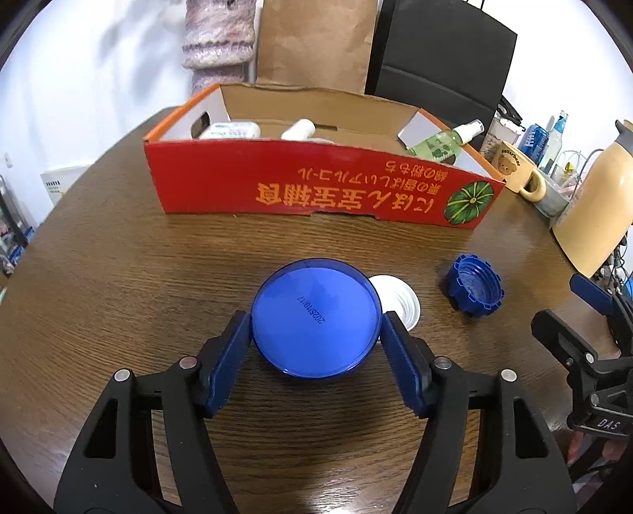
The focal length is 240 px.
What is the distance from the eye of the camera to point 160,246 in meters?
0.160

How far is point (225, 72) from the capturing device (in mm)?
307

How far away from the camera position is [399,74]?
30.4 cm

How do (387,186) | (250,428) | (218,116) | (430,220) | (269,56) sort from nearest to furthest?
(250,428), (387,186), (430,220), (218,116), (269,56)

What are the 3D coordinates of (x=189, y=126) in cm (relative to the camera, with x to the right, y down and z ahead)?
(-12.4, -12.3, 19.6)

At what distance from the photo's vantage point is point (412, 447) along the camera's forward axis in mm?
93

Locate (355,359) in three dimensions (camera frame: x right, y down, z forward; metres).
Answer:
(0.019, 0.050, 0.103)

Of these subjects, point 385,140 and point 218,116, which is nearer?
point 218,116

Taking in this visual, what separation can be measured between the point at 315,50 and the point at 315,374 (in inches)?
17.69

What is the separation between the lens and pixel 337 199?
18.9 cm

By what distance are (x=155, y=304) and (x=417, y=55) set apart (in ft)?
1.528

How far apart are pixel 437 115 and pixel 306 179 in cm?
34.7

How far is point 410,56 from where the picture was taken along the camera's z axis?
0.277 meters

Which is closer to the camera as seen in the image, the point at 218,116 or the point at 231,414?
the point at 231,414

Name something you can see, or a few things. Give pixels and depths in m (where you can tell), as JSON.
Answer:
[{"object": "blue ridged cap", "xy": [474, 290]}, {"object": "red cardboard box", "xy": [316, 193], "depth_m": 0.182}, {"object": "white cap", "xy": [397, 300], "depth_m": 0.141}, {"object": "round blue lid", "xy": [316, 318], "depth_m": 0.114}]

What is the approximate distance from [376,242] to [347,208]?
37 millimetres

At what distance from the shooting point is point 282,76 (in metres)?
0.353

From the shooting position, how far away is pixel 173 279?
0.472ft
